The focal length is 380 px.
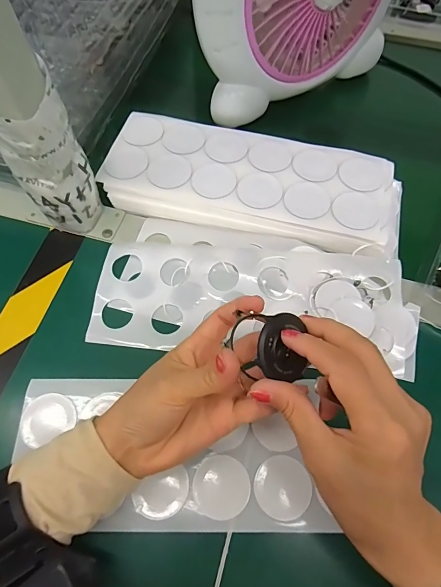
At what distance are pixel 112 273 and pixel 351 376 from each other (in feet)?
0.811

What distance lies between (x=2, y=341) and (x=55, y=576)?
20.3cm

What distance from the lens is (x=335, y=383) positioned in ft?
0.647

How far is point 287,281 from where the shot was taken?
1.157 feet

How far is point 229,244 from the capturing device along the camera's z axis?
14.65 inches

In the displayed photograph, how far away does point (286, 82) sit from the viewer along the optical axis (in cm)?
44.3

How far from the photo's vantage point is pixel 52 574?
0.212 m

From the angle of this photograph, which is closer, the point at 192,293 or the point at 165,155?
the point at 192,293

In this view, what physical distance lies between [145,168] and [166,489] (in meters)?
0.292

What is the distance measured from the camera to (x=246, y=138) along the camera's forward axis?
39.6 centimetres

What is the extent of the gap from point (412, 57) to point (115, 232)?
1.715 ft

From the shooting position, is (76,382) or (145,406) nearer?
(145,406)

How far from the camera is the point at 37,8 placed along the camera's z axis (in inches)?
17.99

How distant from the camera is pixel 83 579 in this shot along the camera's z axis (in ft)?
0.724

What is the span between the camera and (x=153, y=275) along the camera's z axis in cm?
35.9

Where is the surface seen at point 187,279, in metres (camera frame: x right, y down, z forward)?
(-0.031, -0.013, 0.356)

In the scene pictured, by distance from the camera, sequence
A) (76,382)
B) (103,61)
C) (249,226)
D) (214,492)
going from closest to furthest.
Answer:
(214,492)
(76,382)
(249,226)
(103,61)

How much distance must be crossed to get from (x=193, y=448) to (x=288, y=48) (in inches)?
16.29

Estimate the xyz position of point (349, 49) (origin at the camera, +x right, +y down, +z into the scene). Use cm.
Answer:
(15.4, -29.2, 45.2)

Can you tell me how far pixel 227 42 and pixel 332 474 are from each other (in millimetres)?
390

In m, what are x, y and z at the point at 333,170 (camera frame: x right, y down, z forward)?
(0.113, -0.123, 0.377)

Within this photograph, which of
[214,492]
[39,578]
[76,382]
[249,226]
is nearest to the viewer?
[39,578]

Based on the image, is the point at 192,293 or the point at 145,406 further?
the point at 192,293
